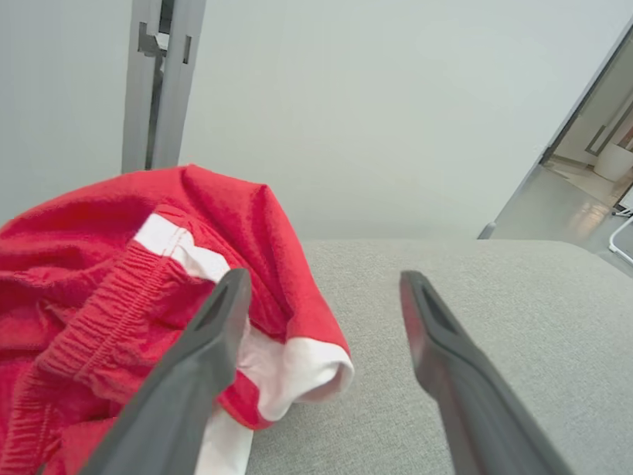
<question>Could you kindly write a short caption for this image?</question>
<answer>A gripper reaches toward a crumpled red and white garment on a grey surface.</answer>
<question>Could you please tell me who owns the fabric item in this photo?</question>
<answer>Sorry, the photo can't show that.</answer>
<question>Less than 6 centimeters between the lens and the red clothing at 71,335? Yes or no?</question>
<answer>no</answer>
<question>Where along the depth axis is the point at 550,343, counting from the camera? Use centimeters. Roughly is fine.</question>
<answer>42 centimeters</answer>
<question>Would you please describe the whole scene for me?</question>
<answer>A crumpled red garment with white trim lies on a grey surface, with two dark gripper fingers reaching in from the bottom of the view. Behind it are a plain pale panel and a light grey metal frame. At the far right, a shiny floor can be glimpsed beyond the panel.</answer>
